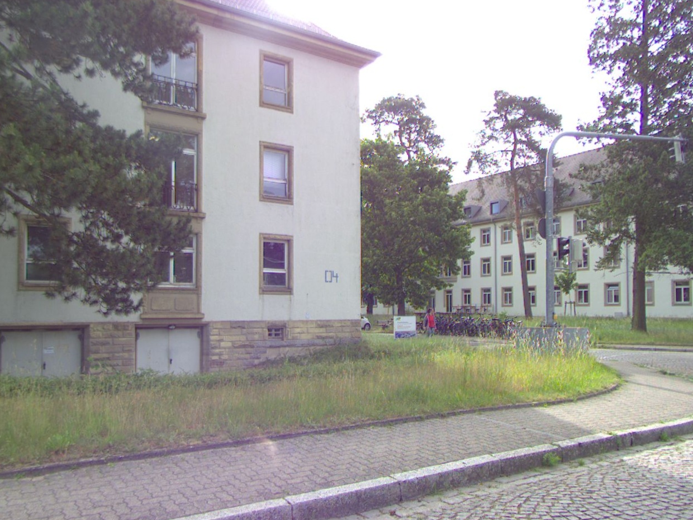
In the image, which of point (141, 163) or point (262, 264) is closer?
point (141, 163)

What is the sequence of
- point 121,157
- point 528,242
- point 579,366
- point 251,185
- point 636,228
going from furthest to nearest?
point 528,242 → point 636,228 → point 251,185 → point 579,366 → point 121,157

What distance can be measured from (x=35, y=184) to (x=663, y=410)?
32.1 feet

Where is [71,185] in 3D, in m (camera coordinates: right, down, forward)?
(-4.13, -1.08, 7.91)

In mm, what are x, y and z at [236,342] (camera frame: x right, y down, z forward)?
(-4127, 2959, 20088)

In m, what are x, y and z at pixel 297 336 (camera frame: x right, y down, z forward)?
(-2.01, 2.92, 21.73)

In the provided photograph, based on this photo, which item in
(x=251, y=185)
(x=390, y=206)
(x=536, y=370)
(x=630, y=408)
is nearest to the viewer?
(x=630, y=408)

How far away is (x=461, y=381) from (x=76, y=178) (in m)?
6.68

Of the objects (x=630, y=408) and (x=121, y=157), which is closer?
(x=630, y=408)

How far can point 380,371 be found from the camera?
10491 mm

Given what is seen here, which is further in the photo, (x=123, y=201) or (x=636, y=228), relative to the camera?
(x=636, y=228)

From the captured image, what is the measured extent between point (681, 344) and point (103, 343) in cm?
2240

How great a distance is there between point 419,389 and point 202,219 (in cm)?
1348

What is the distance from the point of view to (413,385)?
818cm

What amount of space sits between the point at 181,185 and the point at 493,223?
171 ft

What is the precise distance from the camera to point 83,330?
1693cm

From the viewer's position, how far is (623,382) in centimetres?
1168

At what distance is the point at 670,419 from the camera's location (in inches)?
306

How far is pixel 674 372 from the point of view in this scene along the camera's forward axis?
1401 cm

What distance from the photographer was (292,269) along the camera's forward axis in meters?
21.8

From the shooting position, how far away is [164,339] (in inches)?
741

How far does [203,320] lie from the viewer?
1943 cm

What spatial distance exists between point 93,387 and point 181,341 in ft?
37.1
